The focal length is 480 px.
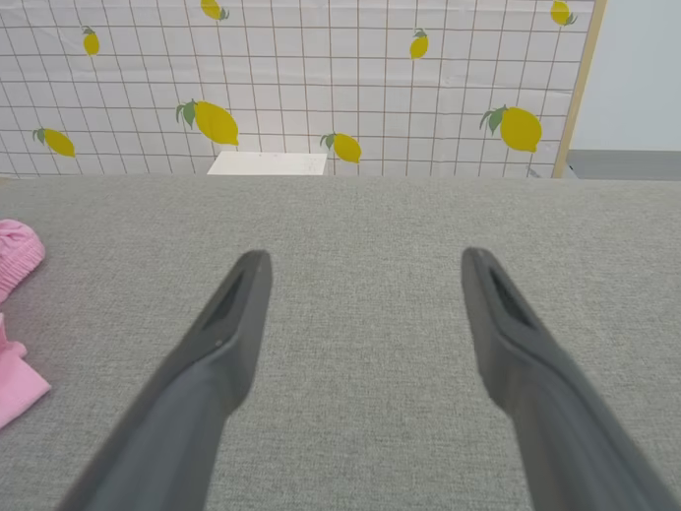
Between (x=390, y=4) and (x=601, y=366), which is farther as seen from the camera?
(x=390, y=4)

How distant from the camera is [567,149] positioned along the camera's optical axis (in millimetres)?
898

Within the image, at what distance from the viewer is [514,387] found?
0.081m

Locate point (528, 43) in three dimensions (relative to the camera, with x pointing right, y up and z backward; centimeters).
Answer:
(32.3, 36.4, -79.0)

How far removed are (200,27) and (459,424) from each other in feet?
2.668

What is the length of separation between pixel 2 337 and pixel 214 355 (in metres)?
0.236

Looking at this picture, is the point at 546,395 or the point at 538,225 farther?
the point at 538,225

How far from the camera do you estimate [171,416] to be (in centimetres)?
6.8

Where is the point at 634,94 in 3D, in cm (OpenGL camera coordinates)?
(61.2, 33.7, -95.7)

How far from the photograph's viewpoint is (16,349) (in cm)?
26.5

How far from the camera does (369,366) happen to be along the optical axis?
0.258 m

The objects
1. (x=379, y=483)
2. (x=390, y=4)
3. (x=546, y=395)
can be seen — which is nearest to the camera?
(x=546, y=395)

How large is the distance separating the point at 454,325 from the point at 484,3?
0.683 m

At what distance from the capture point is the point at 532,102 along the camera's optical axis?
0.853 m

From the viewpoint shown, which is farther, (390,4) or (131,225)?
(390,4)

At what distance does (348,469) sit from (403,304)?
107mm

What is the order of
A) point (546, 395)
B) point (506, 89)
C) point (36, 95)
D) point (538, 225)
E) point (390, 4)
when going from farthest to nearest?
point (36, 95) → point (506, 89) → point (390, 4) → point (538, 225) → point (546, 395)

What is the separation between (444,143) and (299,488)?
80.6 cm

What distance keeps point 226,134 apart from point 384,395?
80.3cm

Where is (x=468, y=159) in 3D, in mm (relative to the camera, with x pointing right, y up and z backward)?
(255, 192, -933)

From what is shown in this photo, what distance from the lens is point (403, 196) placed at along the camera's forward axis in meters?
0.406

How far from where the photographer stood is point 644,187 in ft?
1.381

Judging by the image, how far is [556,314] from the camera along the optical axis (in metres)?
0.284
